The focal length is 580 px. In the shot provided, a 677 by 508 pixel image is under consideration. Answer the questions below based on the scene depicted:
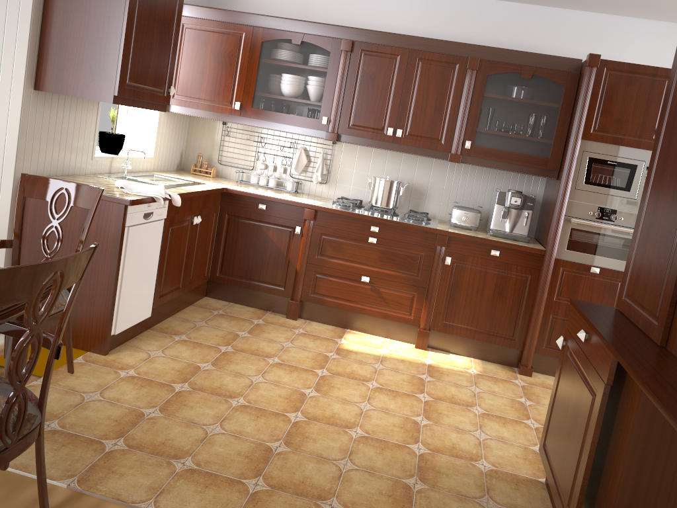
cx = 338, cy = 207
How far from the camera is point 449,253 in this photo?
12.6 ft

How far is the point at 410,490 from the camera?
7.37 ft

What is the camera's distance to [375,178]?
13.5 ft

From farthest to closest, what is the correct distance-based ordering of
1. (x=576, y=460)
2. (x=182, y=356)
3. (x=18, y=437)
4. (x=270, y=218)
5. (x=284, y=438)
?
(x=270, y=218) > (x=182, y=356) > (x=284, y=438) > (x=576, y=460) > (x=18, y=437)

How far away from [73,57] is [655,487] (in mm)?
2952

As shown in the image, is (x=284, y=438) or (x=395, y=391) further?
(x=395, y=391)

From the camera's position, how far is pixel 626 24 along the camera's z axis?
13.3ft

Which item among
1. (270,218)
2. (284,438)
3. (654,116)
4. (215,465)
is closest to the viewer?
(215,465)

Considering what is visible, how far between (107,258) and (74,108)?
94cm

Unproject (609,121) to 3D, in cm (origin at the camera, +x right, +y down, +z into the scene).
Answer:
(166, -53, 359)

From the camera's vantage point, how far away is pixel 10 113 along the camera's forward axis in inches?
112

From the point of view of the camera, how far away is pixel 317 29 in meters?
4.01

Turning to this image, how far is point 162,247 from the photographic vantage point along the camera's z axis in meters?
3.35

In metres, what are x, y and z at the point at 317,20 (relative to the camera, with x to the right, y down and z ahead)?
(-0.16, -1.42, 4.45)

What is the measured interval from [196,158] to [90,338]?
206 centimetres

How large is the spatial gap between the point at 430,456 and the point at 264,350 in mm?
1221

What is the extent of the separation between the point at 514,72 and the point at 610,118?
654 mm

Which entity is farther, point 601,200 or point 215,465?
point 601,200

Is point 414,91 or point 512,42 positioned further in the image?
point 512,42

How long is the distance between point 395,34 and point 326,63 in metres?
0.50

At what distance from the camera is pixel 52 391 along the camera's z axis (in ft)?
8.27

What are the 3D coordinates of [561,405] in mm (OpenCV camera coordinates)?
(857, 762, 2245)

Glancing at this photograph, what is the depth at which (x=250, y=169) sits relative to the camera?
15.2 ft
